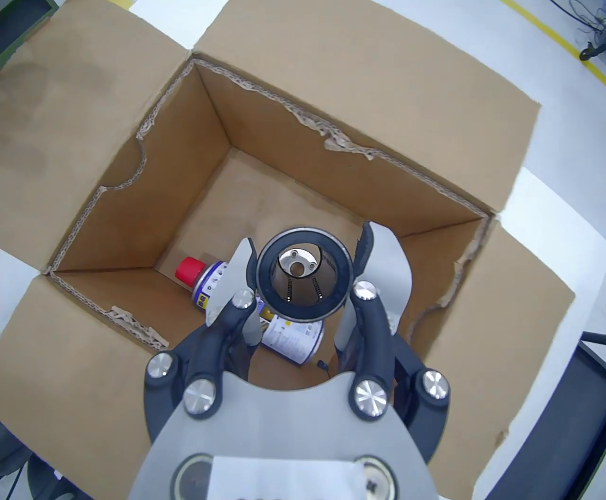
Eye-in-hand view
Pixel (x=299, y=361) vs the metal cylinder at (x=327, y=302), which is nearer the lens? the metal cylinder at (x=327, y=302)
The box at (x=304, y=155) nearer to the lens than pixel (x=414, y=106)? nope
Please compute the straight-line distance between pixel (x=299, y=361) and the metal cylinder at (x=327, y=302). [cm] 18.8 cm
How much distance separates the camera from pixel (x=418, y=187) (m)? 0.200 m
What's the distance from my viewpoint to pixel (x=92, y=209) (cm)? 18.2 cm
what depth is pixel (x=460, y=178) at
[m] 0.184 m
